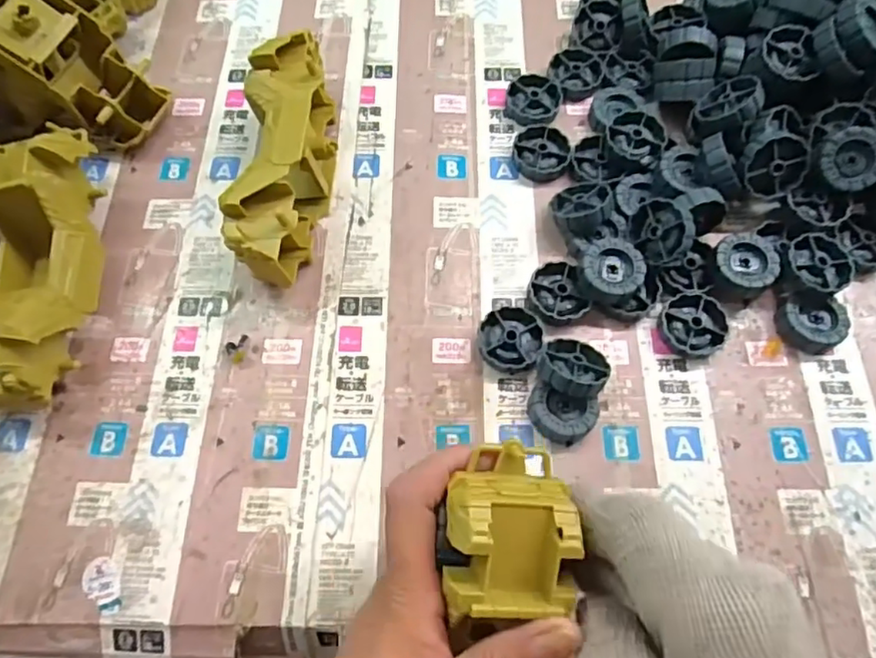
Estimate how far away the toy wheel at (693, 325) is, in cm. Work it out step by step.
Edge pixels: (657, 325), (728, 325)
Real size ≈ 4.3 cm
Size in pixels = 728 - 657 = 71 px
Focal length ≈ 620 px
Distance = focal length · real size / size in pixels = 620 · 4.3 / 71 = 37.5 cm
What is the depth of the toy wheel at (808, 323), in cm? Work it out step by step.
Edge pixels: (775, 323), (851, 323)
Real size ≈ 4.6 cm
Size in pixels = 851 - 775 = 76 px
Distance = focal length · real size / size in pixels = 620 · 4.6 / 76 = 37.5 cm
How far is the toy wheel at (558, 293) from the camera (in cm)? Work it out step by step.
Edge pixels: (526, 302), (591, 302)
Real size ≈ 4.0 cm
Size in pixels = 591 - 526 = 65 px
Distance = focal length · real size / size in pixels = 620 · 4.0 / 65 = 38.2 cm
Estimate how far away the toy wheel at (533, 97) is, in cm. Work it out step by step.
Edge pixels: (505, 100), (562, 100)
Real size ≈ 4.1 cm
Size in pixels = 562 - 505 = 57 px
Distance = focal length · real size / size in pixels = 620 · 4.1 / 57 = 44.6 cm
